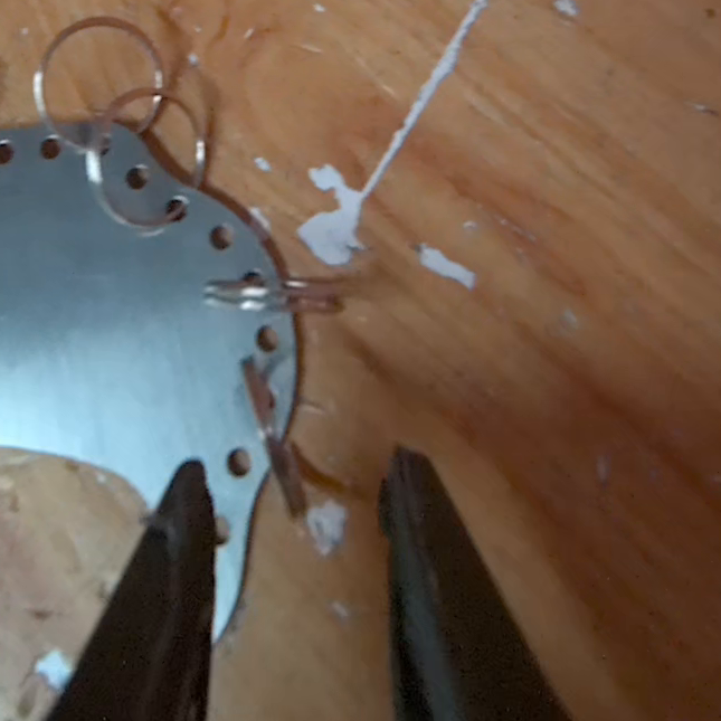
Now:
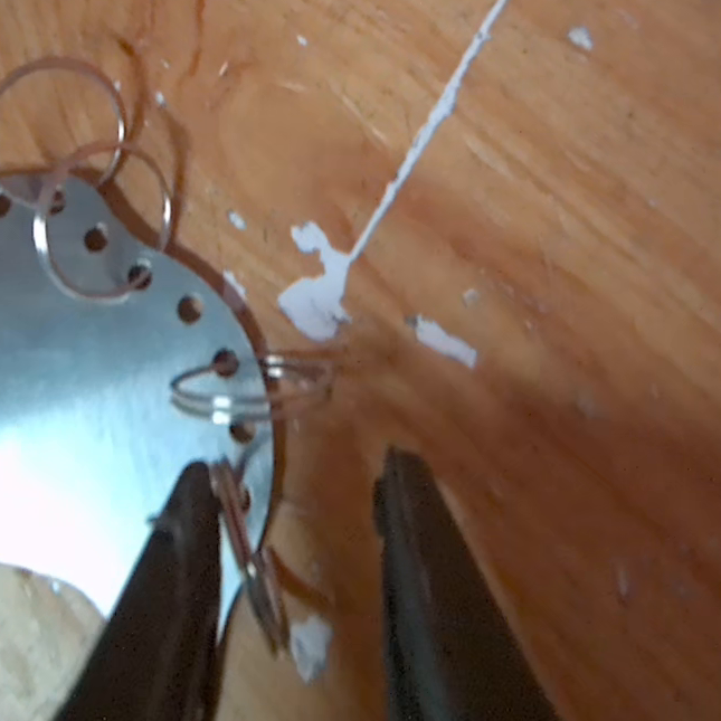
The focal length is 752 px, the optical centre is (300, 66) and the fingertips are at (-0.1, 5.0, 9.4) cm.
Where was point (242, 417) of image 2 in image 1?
[267, 328]
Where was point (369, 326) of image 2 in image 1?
[379, 253]
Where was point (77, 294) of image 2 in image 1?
[124, 221]
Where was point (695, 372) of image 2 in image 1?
[665, 291]
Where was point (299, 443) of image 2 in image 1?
[317, 354]
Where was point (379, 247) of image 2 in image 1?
[388, 185]
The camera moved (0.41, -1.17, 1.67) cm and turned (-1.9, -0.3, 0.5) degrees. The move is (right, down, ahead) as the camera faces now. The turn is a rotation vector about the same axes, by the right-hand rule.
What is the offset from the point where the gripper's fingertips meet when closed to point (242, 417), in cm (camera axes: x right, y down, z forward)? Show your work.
Match in image 1: (267, 328)
Lens distortion: small
Without the rotation = (267, 328) rotated by (1.9, 0.3, -0.5) degrees = (273, 301)
Shift in y = 301 - 417 = -116 px
Pixels from centre = 301 - 66 = 235 px
Depth = (focal length * move down - pixels from centre * move ahead) / shift = (752 * (-1.17) - 235 * 1.67) / (-116) = (-879.84 - 392.45) / (-116) = -1272.29 / (-116) = 11.0 cm
Right of the camera: about -0.8 cm
Down from the camera: about 4.8 cm
Offset = (right, down, depth) - fingertips = (-0.8, 4.8, 11.0) - (-0.1, 5.0, 9.4) = (-0.7, -0.2, 1.6) cm
Would closing now pinch that exact spot? maybe
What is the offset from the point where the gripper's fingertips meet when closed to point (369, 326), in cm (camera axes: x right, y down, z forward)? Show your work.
Match in image 1: (379, 253)
Lens distortion: small
Without the rotation = (379, 253) rotated by (1.9, 0.3, -0.5) degrees = (384, 226)
Shift in y = 226 - 326 = -100 px
Pixels from centre = 226 - 66 = 160 px
Depth = (focal length * move down - pixels from centre * move ahead) / shift = (752 * (-1.17) - 160 * 1.67) / (-100) = (-879.84 - 267.2) / (-100) = -1147.04 / (-100) = 11.5 cm
Right of the camera: about 1.1 cm
Down from the camera: about 3.7 cm
Offset = (right, down, depth) - fingertips = (1.1, 3.7, 11.5) - (-0.1, 5.0, 9.4) = (1.2, -1.3, 2.1) cm
Would closing now pinch that exact spot? no
